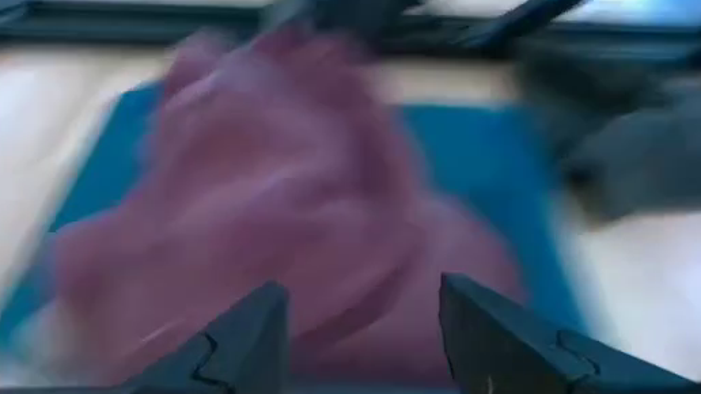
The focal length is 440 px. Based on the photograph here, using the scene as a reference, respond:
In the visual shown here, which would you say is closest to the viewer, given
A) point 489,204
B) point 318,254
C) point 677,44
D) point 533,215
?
point 318,254

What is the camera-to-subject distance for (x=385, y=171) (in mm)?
179

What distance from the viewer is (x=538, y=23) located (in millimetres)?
400

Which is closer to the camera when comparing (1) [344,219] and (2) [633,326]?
(1) [344,219]

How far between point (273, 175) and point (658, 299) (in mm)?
252

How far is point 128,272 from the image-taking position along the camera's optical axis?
0.434 feet

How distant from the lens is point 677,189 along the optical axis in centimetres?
32.3

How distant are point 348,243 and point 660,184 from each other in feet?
0.893

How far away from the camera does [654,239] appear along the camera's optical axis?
30.2 centimetres

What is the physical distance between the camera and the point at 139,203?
14.7 centimetres

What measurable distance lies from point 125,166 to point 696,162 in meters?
0.377

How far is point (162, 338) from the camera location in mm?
122

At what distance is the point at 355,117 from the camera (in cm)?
19.1

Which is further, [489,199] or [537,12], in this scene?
[537,12]

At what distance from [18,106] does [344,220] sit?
329 millimetres

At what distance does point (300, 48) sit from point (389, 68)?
21.4 centimetres

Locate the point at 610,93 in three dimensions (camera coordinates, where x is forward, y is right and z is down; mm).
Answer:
(362, 204, -82)

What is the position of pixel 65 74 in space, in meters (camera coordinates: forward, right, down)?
(0.364, -0.246, -0.106)

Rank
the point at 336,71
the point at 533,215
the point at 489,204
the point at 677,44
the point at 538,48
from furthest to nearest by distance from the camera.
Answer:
the point at 677,44, the point at 538,48, the point at 489,204, the point at 533,215, the point at 336,71

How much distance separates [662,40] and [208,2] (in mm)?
441

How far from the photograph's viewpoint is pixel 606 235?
0.301m

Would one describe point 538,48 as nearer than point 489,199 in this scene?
No

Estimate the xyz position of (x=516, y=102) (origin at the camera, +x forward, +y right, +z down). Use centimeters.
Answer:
(38.6, 14.1, -8.0)
